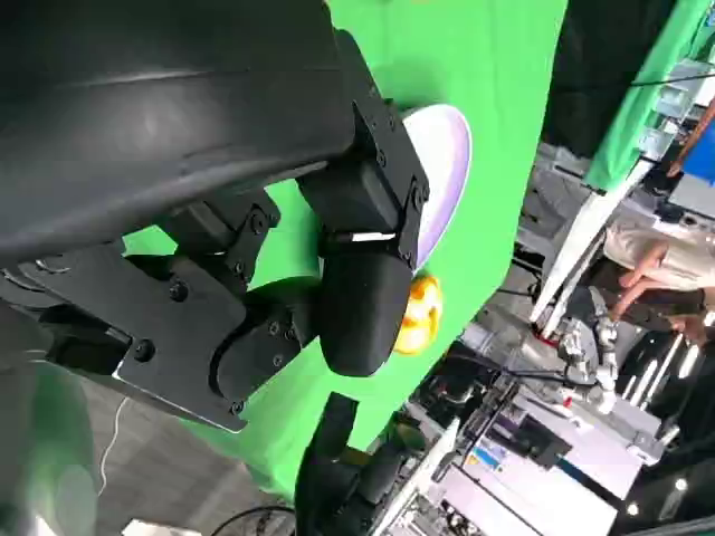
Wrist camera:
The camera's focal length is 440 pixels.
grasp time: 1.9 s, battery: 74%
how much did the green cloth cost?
can't tell from the photo
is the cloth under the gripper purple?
no, the cloth is green.
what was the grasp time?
1.9 s
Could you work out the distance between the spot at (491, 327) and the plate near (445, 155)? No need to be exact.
~3.4 m
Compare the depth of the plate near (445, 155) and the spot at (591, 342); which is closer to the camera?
the plate near (445, 155)
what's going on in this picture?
a black robot gripper is over a green-covered surface with a pale dish and a shiny golden-orange item, with a busy workspace and other equipment in the background.
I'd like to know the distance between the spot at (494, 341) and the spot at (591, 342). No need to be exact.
~0.7 m
